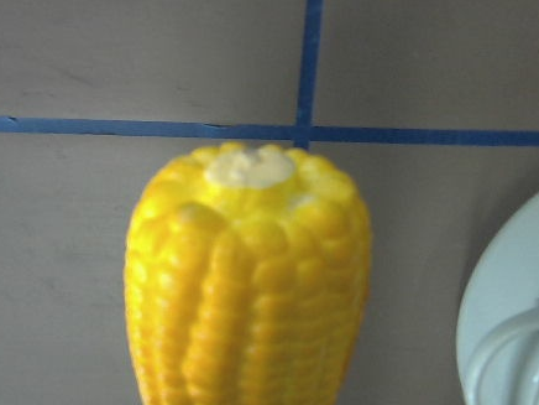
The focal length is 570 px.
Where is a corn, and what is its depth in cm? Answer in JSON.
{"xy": [246, 265], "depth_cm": 9.8}
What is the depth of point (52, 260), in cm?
40.5
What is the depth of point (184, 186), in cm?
11.0
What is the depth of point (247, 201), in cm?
10.3
